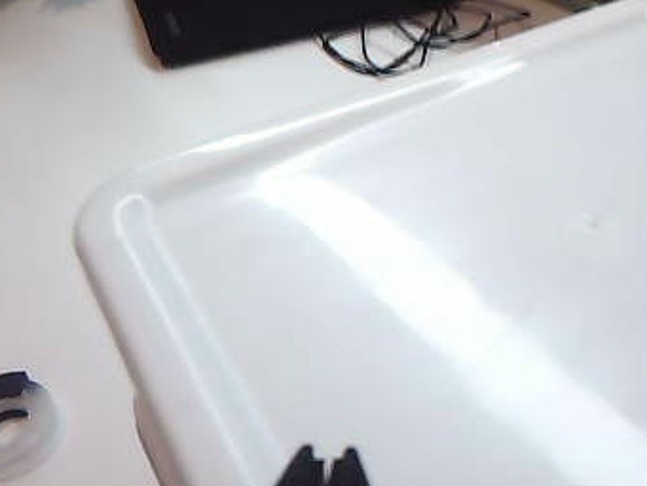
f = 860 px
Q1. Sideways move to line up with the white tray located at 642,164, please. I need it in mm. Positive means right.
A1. +57

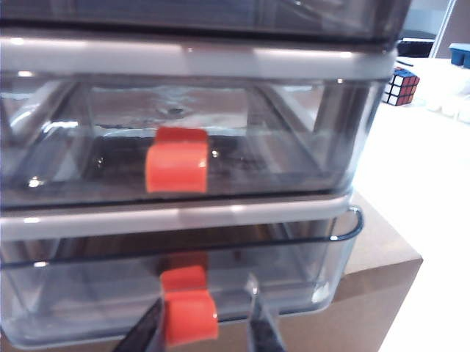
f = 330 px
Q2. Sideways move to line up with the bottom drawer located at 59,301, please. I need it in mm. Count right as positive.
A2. -58

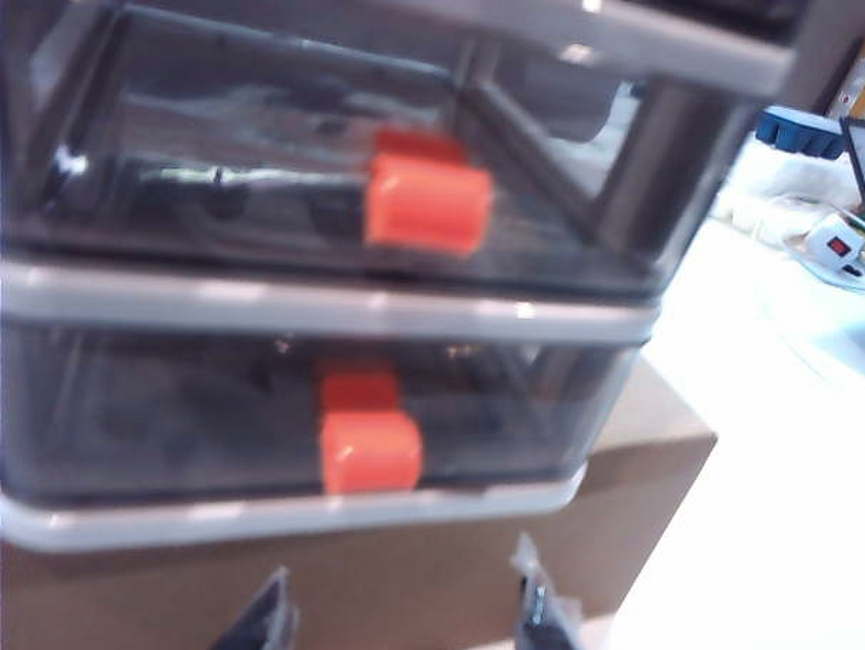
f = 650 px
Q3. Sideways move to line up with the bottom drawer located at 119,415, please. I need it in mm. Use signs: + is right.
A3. -54

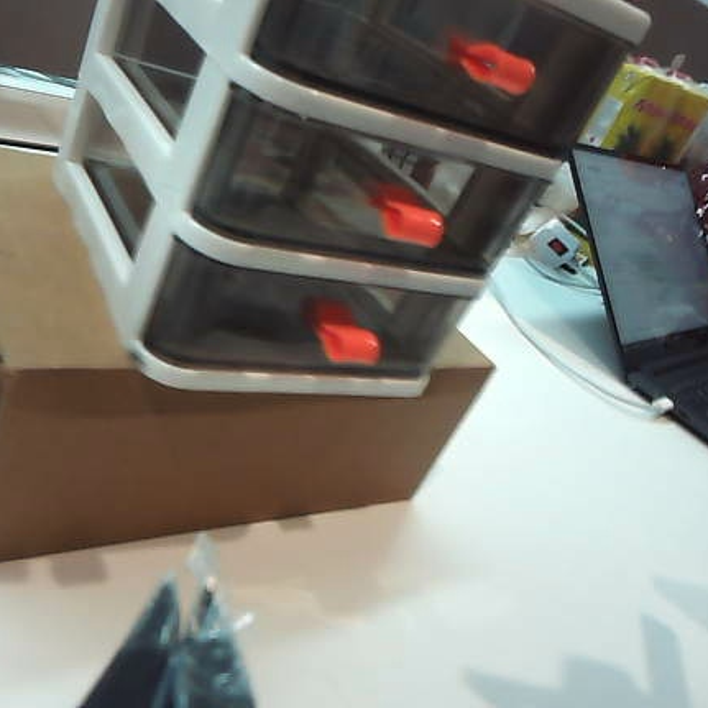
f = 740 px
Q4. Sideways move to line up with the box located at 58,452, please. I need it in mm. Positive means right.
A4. -60

